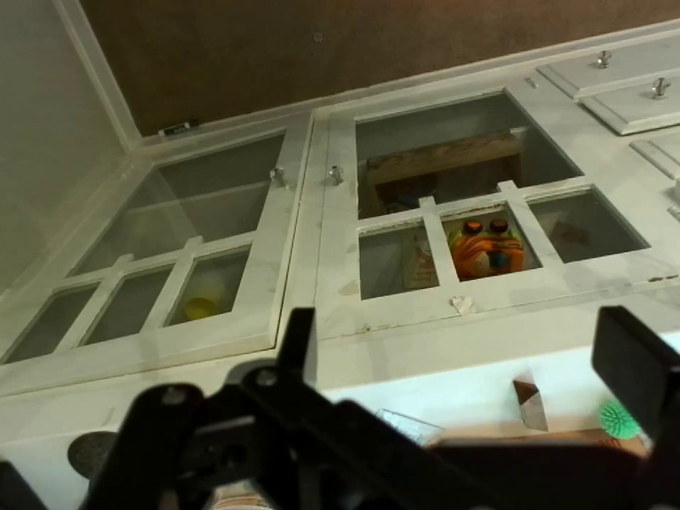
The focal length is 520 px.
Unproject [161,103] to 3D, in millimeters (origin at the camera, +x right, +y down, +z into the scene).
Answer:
(-480, -409, 1429)

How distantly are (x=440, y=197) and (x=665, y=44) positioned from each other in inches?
26.83

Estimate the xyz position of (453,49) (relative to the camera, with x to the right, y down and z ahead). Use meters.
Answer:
(0.299, -0.540, 1.357)

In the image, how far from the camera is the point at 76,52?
1.301m

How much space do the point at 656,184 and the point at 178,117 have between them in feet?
3.879

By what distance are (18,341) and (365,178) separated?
0.657 meters

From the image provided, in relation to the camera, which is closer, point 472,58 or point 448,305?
point 448,305

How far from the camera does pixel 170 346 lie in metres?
0.655

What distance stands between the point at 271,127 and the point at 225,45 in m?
0.242

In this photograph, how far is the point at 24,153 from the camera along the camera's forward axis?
104.3cm

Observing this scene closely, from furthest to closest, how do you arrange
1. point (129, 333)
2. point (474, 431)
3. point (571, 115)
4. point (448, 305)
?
point (571, 115) > point (129, 333) > point (448, 305) > point (474, 431)

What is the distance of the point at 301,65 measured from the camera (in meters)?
1.374

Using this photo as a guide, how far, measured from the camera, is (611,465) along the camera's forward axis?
0.089m

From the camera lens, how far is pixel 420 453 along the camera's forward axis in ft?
0.280

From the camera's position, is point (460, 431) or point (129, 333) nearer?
point (460, 431)

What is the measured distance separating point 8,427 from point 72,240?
0.545m

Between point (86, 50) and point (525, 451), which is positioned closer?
point (525, 451)

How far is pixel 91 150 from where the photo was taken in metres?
1.284

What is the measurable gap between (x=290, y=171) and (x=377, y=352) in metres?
0.588

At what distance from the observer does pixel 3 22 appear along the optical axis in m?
1.064

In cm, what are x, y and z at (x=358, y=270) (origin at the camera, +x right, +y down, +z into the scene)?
(2.5, 2.1, 72.2)

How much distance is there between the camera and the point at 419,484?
7.6 cm

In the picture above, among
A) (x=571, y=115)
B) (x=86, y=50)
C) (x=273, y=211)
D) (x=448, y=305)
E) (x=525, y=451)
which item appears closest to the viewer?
(x=525, y=451)
